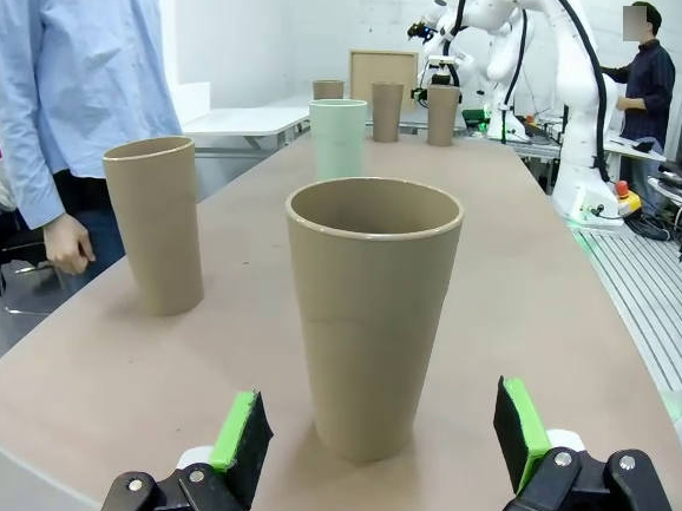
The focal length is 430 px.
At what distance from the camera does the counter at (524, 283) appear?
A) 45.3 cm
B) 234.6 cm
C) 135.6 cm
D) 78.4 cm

A

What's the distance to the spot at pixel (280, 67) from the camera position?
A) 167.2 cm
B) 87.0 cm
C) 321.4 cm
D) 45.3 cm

C

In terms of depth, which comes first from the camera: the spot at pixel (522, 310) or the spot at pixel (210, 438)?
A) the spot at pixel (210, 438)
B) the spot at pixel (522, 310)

A

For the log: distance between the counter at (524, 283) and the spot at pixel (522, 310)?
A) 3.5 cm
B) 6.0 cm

B

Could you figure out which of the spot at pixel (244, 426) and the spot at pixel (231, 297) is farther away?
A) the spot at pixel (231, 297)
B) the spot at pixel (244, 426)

A

